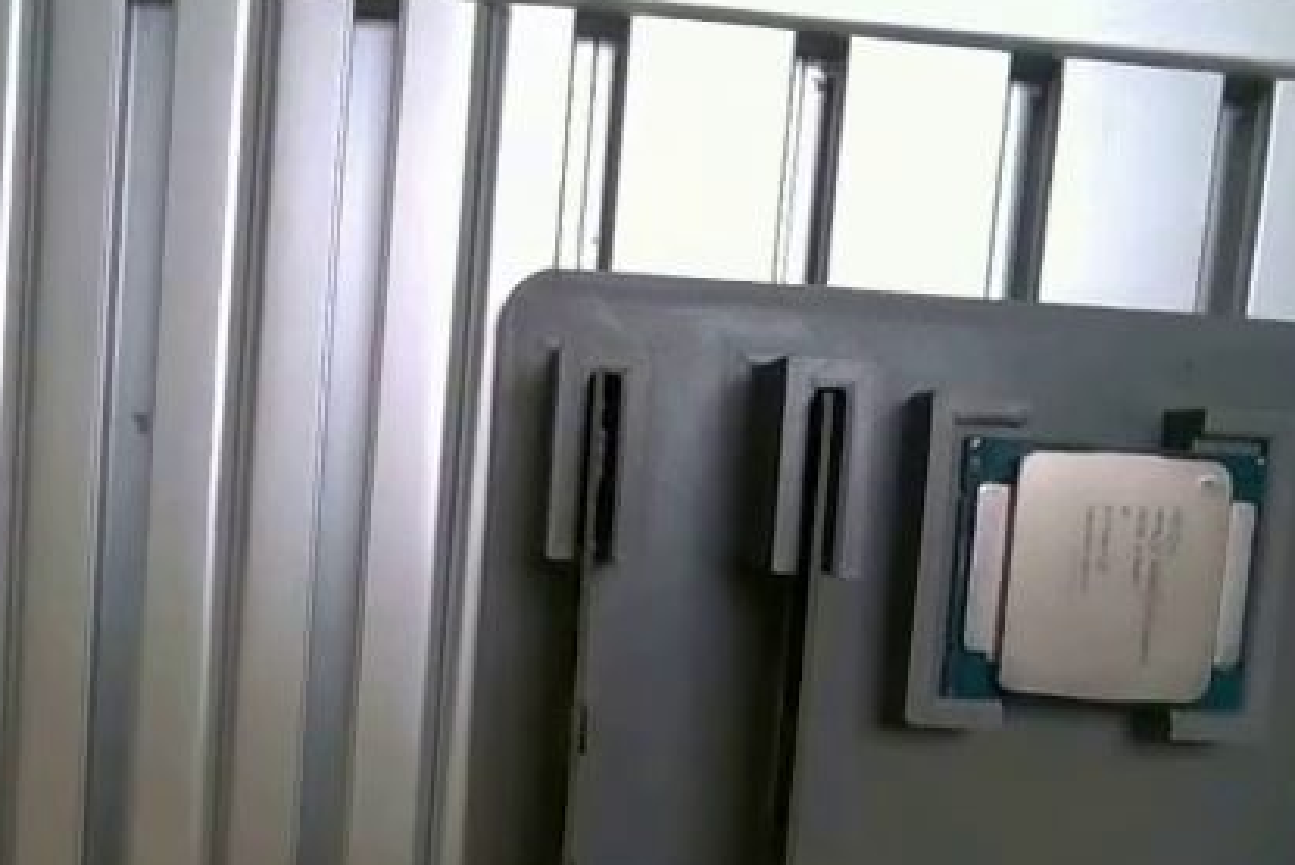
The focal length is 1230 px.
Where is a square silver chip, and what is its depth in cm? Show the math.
Position in the image: (1121, 532)
Endpoints: (1104, 698), (1126, 455)
Apparent size = √((1126 − 1104)² + (698 − 455)²) = 244 px
Actual size ≈ 4.1 cm
Depth = focal length × actual size ÷ apparent size = 1230 × 4.1 ÷ 244 = 20.7 cm
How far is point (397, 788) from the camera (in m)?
0.23
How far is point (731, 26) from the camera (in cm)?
21.9
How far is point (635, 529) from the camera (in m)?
0.22
